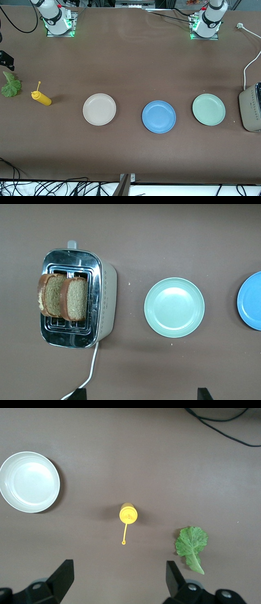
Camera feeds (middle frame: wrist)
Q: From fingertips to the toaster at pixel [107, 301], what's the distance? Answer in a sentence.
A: The straight-line distance between the gripper tips and the toaster at pixel [107, 301] is 403 mm.
